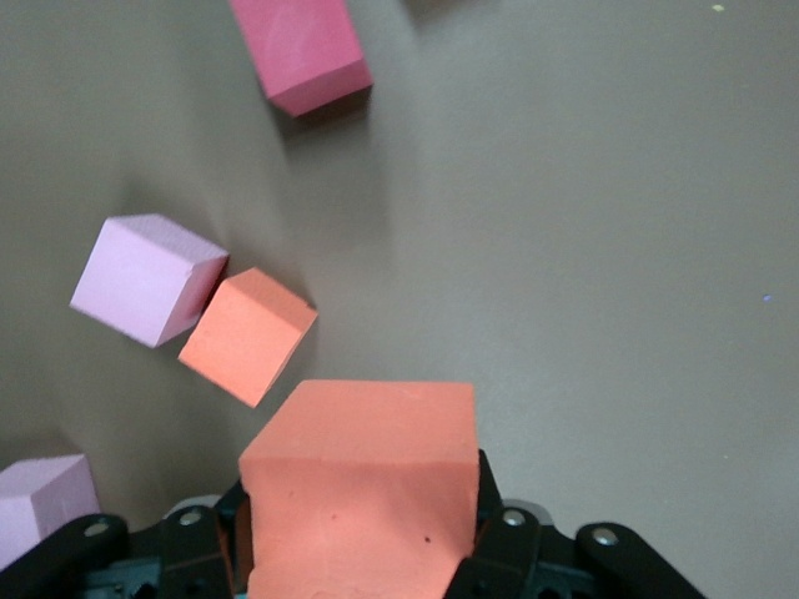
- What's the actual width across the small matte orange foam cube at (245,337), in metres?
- about 0.060 metres
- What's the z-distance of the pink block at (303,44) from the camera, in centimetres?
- about 26.9 centimetres
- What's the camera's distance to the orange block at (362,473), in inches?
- about 4.7 inches
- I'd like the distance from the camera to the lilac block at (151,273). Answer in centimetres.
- about 30.0 centimetres
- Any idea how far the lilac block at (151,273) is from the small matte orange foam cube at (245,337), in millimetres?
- about 70 millimetres
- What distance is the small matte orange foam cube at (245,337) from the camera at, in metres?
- about 0.307 metres
